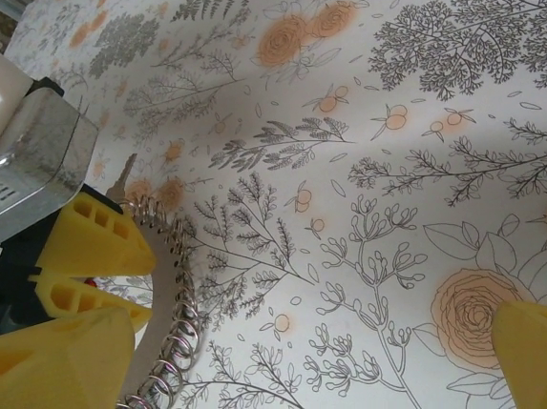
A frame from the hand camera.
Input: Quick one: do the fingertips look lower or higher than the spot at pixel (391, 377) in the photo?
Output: The fingertips are higher in the photo.
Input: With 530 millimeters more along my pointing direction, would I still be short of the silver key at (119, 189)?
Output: No.
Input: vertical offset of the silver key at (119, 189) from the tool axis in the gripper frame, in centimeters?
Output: It's 7 centimeters down.
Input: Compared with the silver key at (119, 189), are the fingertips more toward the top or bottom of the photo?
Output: The fingertips are closer to the bottom edge than the silver key at (119, 189).
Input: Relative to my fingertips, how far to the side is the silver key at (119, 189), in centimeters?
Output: Roughly 16 centimeters to the left.
